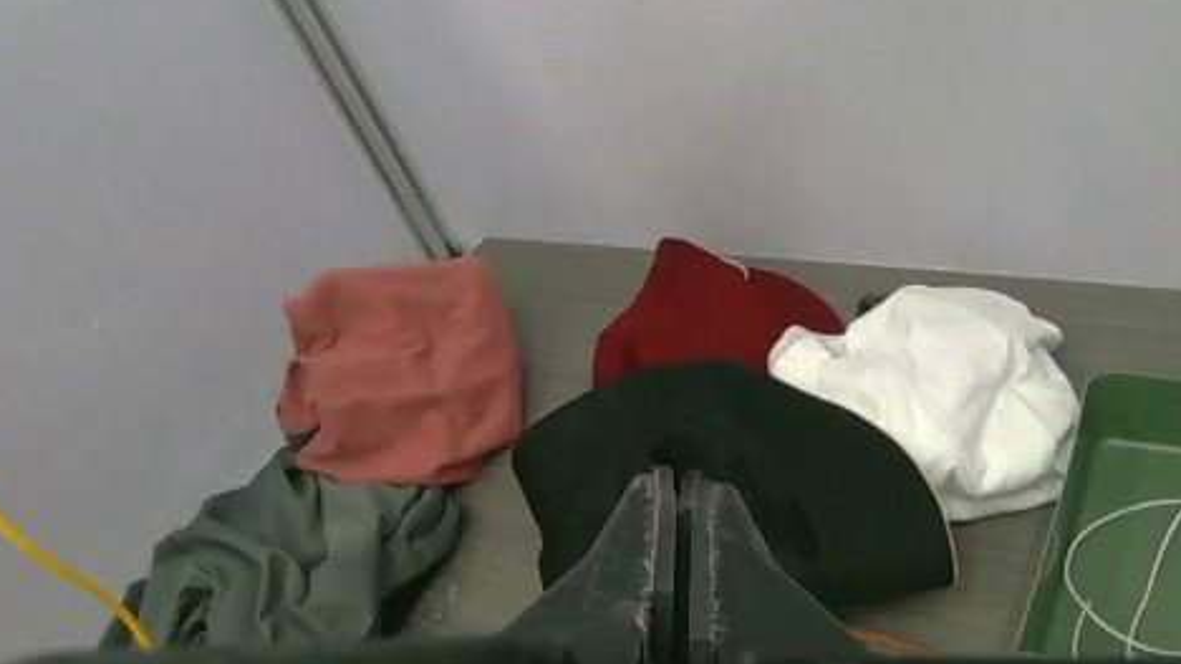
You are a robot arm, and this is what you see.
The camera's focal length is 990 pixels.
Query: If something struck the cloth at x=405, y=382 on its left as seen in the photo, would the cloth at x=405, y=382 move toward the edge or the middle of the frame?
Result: The middle
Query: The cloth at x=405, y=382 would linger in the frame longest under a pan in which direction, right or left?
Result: Left
